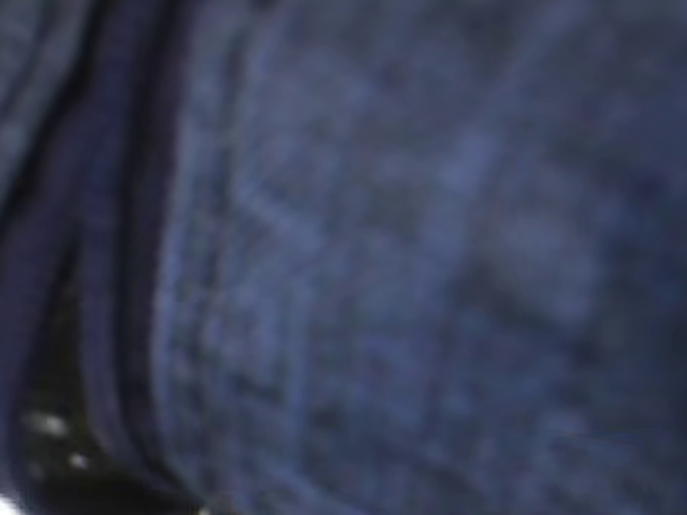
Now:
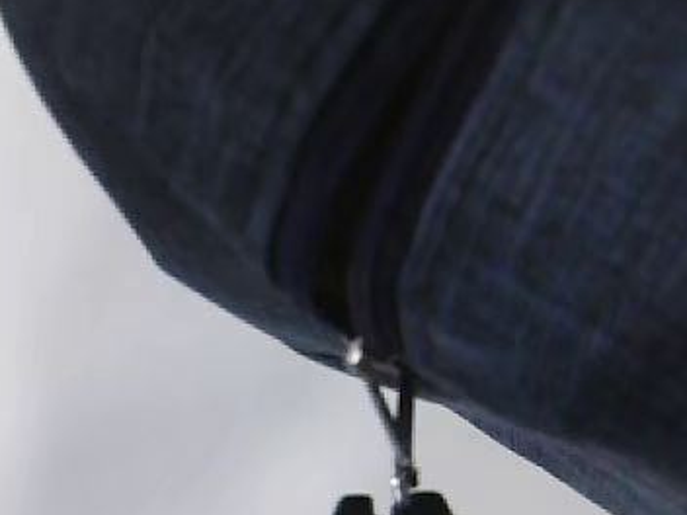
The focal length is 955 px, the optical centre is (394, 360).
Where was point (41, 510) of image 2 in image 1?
out of view
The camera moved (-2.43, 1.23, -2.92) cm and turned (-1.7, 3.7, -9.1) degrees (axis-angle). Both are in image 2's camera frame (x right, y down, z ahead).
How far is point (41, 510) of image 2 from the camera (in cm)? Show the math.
Same point in image 1: out of view, so can't triangulate
Depth by eye ≈ 31.3 cm
